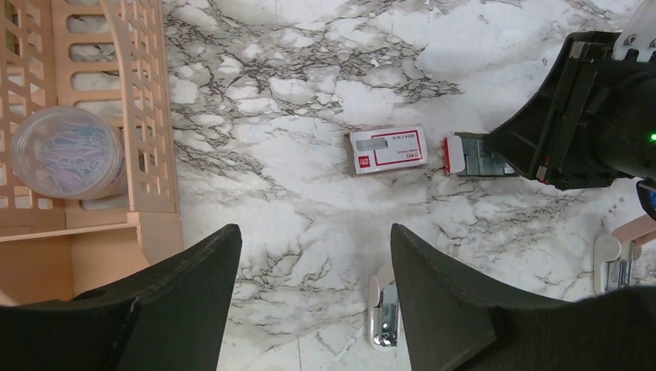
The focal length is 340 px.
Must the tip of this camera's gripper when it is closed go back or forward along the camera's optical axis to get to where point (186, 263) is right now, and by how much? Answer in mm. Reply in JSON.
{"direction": "back", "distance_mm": 53}

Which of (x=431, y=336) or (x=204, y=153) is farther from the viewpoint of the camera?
(x=204, y=153)

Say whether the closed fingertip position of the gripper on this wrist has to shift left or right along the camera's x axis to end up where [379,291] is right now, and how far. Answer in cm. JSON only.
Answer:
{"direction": "right", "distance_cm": 4.7}

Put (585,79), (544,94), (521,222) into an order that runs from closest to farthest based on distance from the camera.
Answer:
1. (585,79)
2. (544,94)
3. (521,222)

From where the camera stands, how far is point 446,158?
0.307 meters

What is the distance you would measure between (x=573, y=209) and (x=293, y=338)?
0.304 meters

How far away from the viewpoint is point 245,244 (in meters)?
0.281

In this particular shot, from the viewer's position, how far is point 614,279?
0.327 metres

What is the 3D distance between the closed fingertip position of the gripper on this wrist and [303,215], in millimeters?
143

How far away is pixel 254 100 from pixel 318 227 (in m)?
0.124

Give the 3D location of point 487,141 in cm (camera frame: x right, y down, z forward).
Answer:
(14.4, -4.4, 30.8)

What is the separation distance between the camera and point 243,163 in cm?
28.5

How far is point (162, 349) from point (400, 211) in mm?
252

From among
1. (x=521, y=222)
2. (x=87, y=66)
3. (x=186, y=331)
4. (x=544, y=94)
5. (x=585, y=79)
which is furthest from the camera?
(x=521, y=222)

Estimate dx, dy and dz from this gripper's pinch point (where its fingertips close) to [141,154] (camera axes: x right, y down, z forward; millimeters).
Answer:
(-118, -42, 70)

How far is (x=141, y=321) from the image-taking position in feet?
0.223

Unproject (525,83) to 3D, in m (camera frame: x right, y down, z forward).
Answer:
(0.199, -0.109, 0.340)

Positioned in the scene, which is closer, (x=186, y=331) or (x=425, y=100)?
(x=186, y=331)

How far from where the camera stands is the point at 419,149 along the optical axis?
0.296 metres

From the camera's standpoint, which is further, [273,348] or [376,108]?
[376,108]

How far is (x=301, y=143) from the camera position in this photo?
0.295 meters

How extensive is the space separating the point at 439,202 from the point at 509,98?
0.434 ft

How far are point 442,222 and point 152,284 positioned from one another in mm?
275

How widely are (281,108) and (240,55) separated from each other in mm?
58

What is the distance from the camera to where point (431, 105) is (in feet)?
1.049

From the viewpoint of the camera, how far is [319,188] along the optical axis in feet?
0.967

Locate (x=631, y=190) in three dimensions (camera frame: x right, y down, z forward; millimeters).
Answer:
(319, 1, 352)
